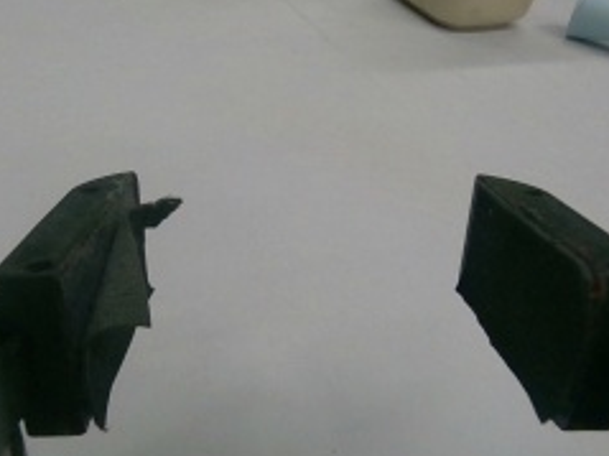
Prompt: What is the distance between the camera and point (x=177, y=121), in cm? Round it. Leave out the unit.
Response: 25

Prompt: the camera and point (x=386, y=360) more than 30 cm apart? Write 1 for yes and 0 for no.
Response: 0

Prompt: How much farther off is point (x=87, y=169) than point (x=495, y=441), in cm? Round it. Leave out the unit.
Response: 6

Prompt: Any idea how far point (x=495, y=441) is from point (x=177, y=121), in cm? Round it. Leave out the unit.
Response: 18

Prompt: Which is further into the scene, point (x=228, y=416) or point (x=276, y=54)?
Response: point (x=276, y=54)

Prompt: What depth would a depth sensor at the camera report for point (x=179, y=363), in cm? Round it. Leave out the unit.
Response: 15

Prompt: Determine the distance from point (x=228, y=416) to point (x=179, y=363). In cm, please. Round it. Leave out the unit.
Response: 2

